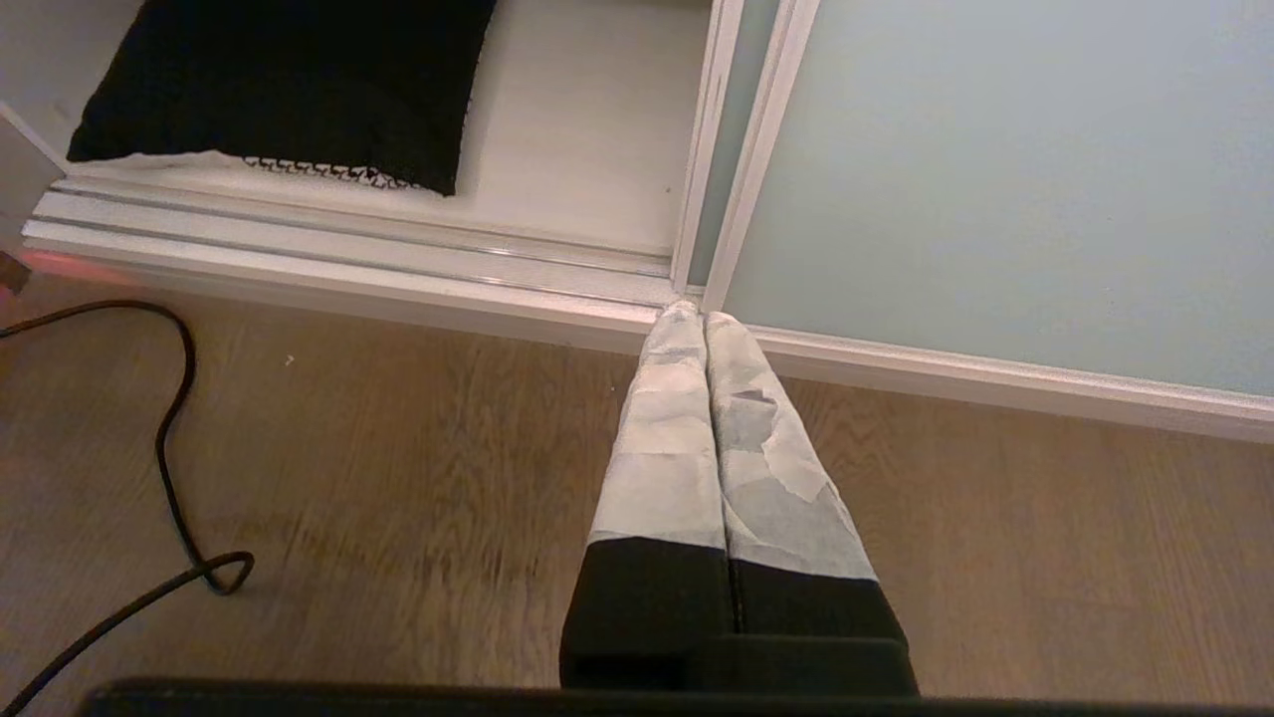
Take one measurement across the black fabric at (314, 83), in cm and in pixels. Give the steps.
True span: about 40.5 cm
Edges: (111, 65), (469, 97)
Apparent span = sqrt((469 - 111)^2 + (97 - 65)^2) = 359 px
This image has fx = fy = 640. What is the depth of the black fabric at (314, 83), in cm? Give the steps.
Depth = focal length * true span / apparent span = 640 * 40.5 / 359 = 72.2 cm
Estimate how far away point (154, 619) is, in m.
0.633
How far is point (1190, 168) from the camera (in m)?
0.468
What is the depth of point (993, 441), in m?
0.778
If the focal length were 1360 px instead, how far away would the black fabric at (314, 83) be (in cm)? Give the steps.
Depth = focal length * true span / apparent span = 1360 * 40.5 / 359 = 153.4 cm
